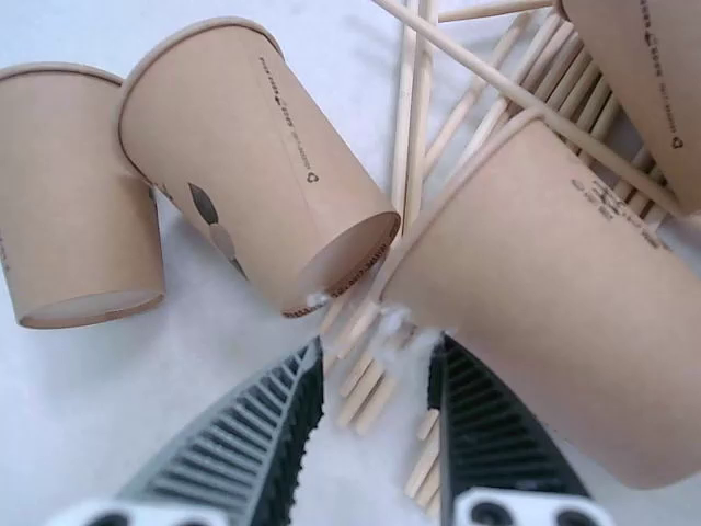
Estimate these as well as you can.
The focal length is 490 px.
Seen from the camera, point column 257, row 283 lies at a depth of 0.16 m.
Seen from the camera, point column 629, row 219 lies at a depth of 0.12 m.
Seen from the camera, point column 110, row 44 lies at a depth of 0.27 m.
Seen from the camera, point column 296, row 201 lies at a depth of 0.15 m.
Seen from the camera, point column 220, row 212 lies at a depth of 0.15 m.
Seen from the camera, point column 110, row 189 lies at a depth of 0.18 m.
